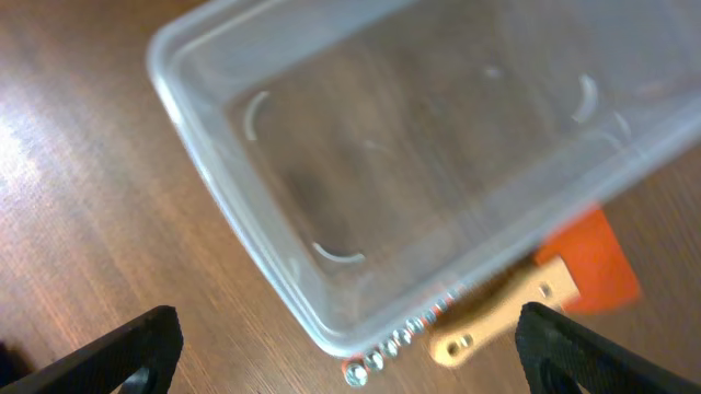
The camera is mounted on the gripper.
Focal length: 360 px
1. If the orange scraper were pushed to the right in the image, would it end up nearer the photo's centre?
no
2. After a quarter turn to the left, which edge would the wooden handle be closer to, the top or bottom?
top
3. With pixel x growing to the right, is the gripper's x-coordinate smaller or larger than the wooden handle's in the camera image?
smaller
